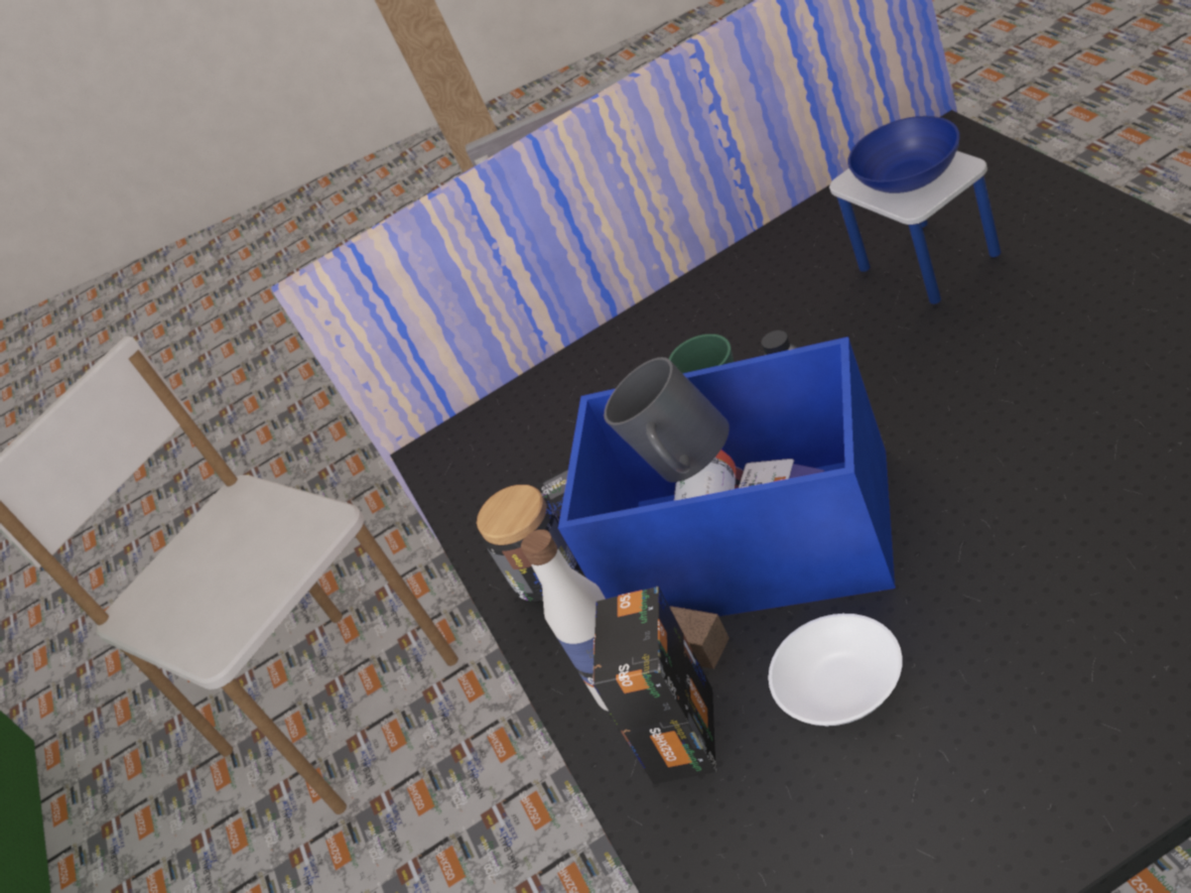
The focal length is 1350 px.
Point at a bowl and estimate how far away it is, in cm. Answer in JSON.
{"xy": [835, 669], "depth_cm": 130.9}
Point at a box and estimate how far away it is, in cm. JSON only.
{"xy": [654, 686], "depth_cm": 119.4}
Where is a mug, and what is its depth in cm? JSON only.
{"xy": [669, 422], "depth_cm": 136.1}
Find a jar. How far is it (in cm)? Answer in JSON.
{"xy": [509, 531], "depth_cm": 146.4}
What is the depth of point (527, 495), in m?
1.496
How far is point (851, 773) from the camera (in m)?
1.225
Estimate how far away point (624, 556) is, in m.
1.369
